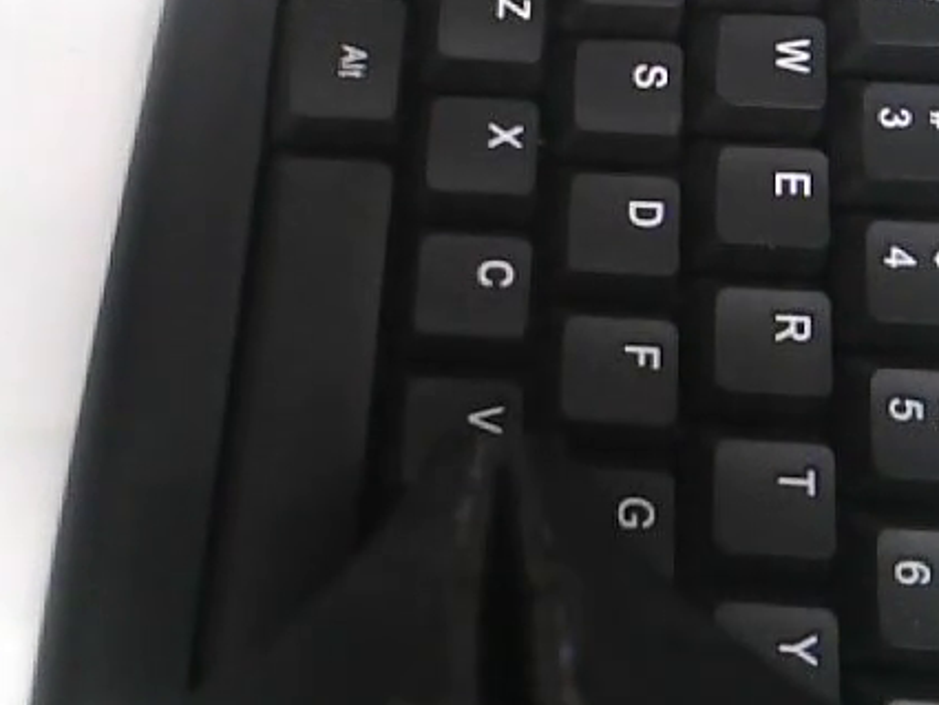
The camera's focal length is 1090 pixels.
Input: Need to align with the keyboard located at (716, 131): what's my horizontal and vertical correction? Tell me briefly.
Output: It needs 1.2 inches to the right and 1.5 inches up.
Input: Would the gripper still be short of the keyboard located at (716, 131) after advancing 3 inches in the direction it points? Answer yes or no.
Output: No
